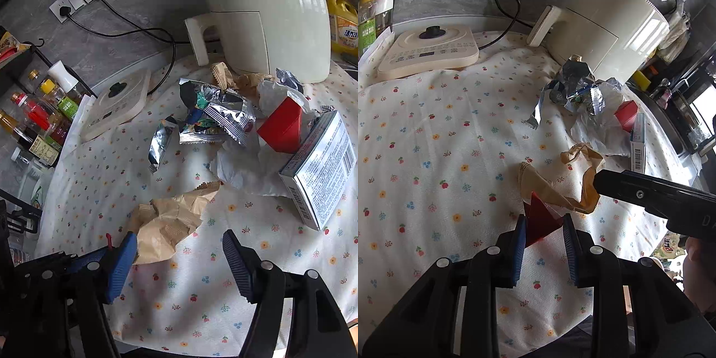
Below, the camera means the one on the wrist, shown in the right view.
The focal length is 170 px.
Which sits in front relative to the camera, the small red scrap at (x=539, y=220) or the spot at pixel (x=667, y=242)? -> The small red scrap at (x=539, y=220).
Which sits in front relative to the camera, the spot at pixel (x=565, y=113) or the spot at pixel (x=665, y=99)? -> The spot at pixel (x=565, y=113).
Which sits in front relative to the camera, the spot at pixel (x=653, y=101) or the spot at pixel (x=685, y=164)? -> The spot at pixel (x=685, y=164).
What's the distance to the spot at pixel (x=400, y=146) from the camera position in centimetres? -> 12.8 centimetres.
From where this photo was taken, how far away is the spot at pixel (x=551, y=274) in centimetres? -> 13.3 centimetres.
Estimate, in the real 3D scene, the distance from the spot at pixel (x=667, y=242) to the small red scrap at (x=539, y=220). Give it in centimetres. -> 111.9 centimetres.
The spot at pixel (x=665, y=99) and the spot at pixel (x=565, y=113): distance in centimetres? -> 54.6 centimetres.
